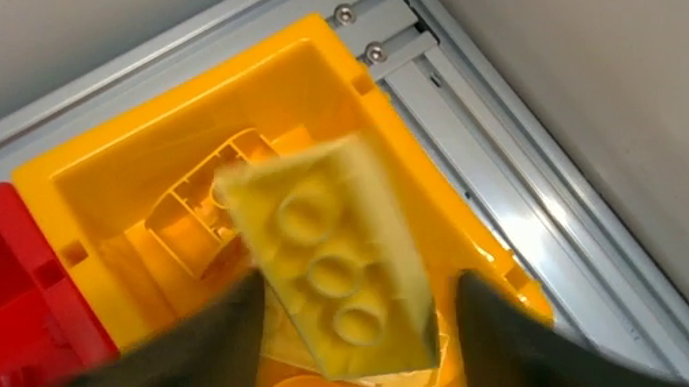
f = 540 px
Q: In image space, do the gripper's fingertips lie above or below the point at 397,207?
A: below
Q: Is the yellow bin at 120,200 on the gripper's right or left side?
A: left
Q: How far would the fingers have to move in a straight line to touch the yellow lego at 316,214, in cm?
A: 3.0
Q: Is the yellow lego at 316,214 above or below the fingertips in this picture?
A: above
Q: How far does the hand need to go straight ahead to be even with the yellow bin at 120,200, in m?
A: 0.064
